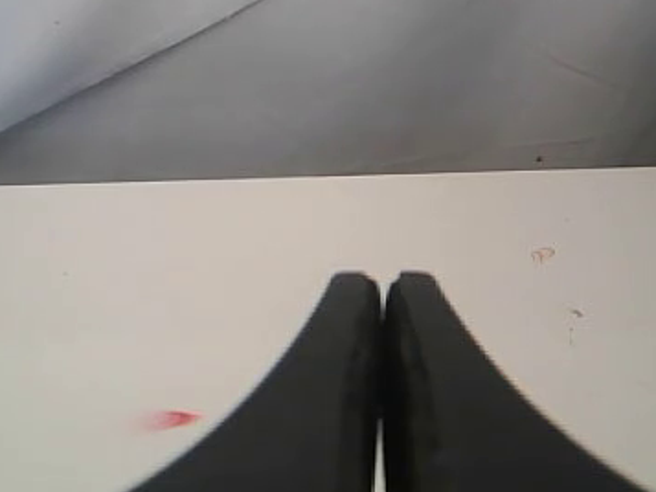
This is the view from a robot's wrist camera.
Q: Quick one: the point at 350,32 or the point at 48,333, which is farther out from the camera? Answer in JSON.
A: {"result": "point at 350,32"}
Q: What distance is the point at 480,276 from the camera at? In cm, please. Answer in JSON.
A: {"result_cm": 56.5}
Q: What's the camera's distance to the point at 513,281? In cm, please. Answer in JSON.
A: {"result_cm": 55.5}
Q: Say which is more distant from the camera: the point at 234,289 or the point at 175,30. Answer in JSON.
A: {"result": "point at 175,30"}
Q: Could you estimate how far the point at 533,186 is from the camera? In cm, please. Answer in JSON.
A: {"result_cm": 66.7}
